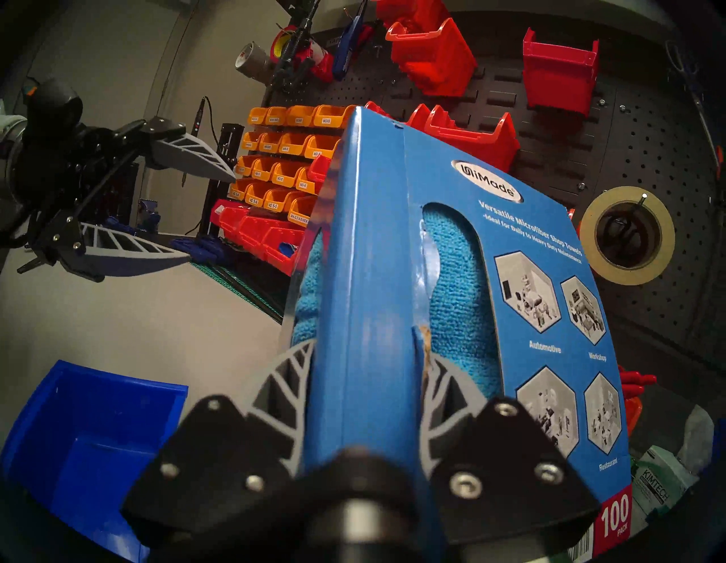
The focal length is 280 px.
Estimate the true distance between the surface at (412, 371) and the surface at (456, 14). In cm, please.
In the real scene, the surface at (412, 371) and the surface at (456, 14) are separated by 73.9 centimetres, point to point.
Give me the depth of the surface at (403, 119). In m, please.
The distance from the camera to the surface at (403, 119) is 0.567 metres.
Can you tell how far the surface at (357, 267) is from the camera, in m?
The surface at (357, 267) lies at roughly 0.107 metres from the camera.
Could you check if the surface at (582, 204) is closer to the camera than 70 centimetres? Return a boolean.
true
